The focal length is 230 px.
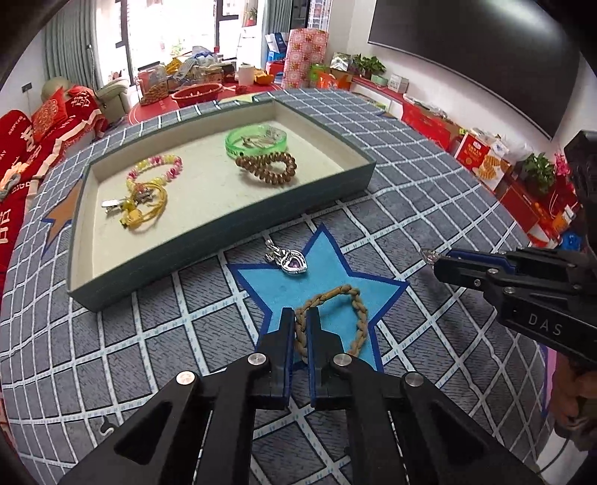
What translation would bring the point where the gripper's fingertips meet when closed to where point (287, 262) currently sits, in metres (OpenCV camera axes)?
(-0.010, -0.030, 0.036)

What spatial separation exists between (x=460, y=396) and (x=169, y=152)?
0.40 m

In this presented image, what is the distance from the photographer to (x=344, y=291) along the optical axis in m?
0.15

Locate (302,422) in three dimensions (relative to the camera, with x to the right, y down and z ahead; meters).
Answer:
(0.001, 0.098, 0.109)

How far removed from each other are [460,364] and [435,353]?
0.088 ft

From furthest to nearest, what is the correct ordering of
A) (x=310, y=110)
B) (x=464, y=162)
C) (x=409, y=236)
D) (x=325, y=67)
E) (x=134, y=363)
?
1. (x=325, y=67)
2. (x=464, y=162)
3. (x=310, y=110)
4. (x=409, y=236)
5. (x=134, y=363)

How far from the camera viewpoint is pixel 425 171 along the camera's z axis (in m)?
0.28

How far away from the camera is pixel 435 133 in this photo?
118.4 centimetres

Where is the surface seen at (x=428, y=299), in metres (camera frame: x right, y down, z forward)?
(0.103, 0.035, 0.163)

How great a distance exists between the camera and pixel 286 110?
0.940 feet

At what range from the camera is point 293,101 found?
38.2cm

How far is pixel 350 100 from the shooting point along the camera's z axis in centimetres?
42.8

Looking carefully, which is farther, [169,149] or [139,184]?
[169,149]

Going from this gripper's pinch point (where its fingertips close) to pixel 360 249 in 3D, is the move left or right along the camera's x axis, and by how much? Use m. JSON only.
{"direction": "right", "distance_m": 0.049}

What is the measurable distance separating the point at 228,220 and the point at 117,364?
0.13 meters

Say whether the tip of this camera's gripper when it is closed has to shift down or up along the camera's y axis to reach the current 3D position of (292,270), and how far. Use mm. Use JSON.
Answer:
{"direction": "up", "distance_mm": 24}

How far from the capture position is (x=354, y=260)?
0.18m

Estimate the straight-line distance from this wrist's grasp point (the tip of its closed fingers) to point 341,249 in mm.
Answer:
73

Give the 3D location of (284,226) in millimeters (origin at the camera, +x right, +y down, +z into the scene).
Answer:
(-14, -24, 191)

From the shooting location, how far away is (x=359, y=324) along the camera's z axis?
145mm

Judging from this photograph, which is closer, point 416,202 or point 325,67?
point 416,202

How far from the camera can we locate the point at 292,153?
257 mm

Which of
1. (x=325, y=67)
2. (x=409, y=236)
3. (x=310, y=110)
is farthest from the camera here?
(x=325, y=67)

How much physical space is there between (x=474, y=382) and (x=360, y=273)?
134 millimetres

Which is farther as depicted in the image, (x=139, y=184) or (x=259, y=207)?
(x=139, y=184)

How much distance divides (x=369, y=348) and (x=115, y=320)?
0.610 ft

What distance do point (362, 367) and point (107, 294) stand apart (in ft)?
0.56
